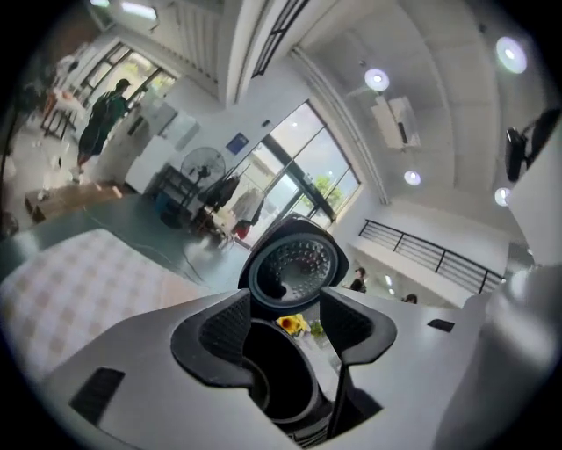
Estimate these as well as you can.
How far off is the point at column 250, row 229 from whoever took this picture in m? Tell me briefly.

3.49 m, roughly.

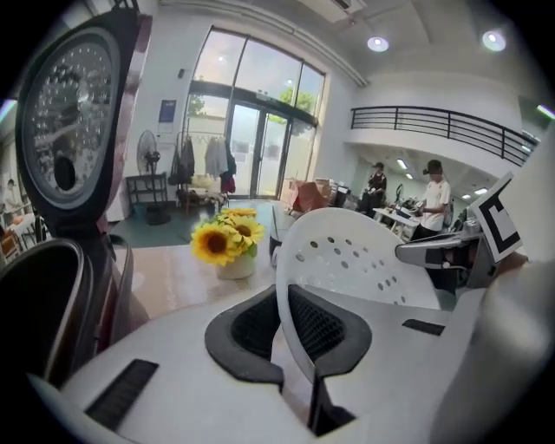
How far off is the point at column 269, row 155 from whoever took this picture in m? Tell me briefly.

3.22 m, roughly.

